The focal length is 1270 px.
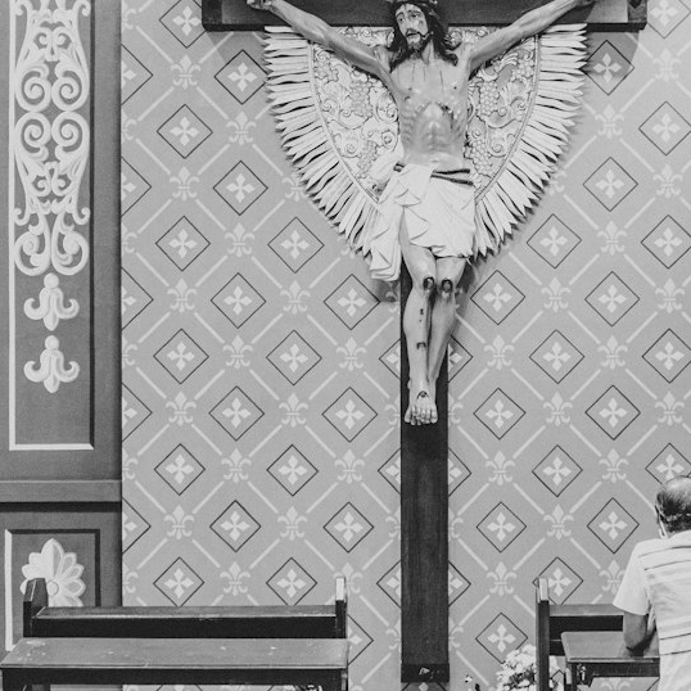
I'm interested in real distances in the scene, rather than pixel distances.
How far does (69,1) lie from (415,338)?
2.18 meters

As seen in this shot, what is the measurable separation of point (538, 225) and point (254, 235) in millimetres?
1263

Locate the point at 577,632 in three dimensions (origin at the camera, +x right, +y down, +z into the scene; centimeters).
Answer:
(73, 91, 394)

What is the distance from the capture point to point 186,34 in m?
5.77

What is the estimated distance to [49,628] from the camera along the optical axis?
4170mm

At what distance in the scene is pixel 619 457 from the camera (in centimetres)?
555

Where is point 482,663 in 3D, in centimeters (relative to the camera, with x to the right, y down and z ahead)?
(60, 140, 551)

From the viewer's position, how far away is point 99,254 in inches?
227

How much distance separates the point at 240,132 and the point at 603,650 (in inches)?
121

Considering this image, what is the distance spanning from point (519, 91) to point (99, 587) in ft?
9.46

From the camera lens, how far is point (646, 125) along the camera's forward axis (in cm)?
564

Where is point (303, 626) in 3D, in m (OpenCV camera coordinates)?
(-0.14, 0.92, 4.15)

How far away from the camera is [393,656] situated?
18.1 ft

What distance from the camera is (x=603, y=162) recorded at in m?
5.65

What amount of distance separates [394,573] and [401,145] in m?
1.88

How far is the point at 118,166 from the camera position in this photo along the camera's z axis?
19.1 feet

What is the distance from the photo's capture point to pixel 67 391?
18.9 feet

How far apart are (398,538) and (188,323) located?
1.33 m
